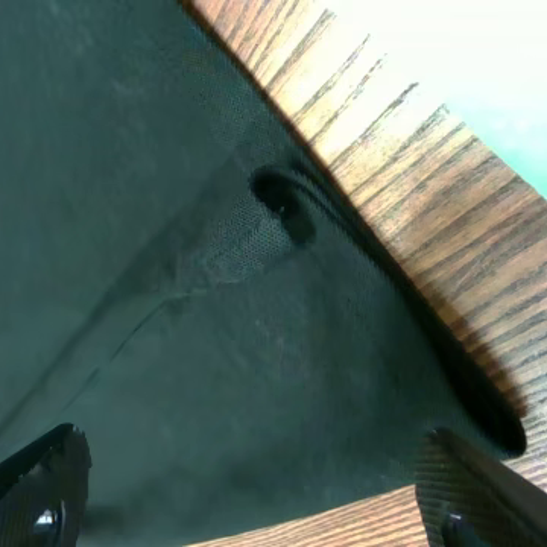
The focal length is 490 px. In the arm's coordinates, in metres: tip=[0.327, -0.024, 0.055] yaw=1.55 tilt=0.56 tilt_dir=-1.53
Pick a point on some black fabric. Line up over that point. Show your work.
Black fabric: pixel (101, 278)
Going straight down, the gripper lands at: (370, 308)
Gap right in the image: about -0.120 m
Gap up in the image: about -0.026 m (measured parallel to the ground, though from here the point appears above the landing spot)
Image right, in the arm's axes = (cos(yaw), sin(yaw)) = (cos(1.55), sin(1.55)) = (0.021, 1.000)
Image up, in the arm's axes = (-sin(yaw), cos(yaw)) = (-1.000, 0.021)
Move = gap right * image right + gap up * image up = -0.120 * (0.021, 1.000) + (-0.026) * (-1.000, 0.021) = (0.023, -0.121) m
Goal = tip + move = (0.327, -0.024) + (0.023, -0.121) = (0.350, -0.145) m
Distance to move = sqrt(0.023^2 + (-0.121)^2) = 0.123 m
Lined up before moving (within 0.02 m)? 0.123 >= 0.02, so no
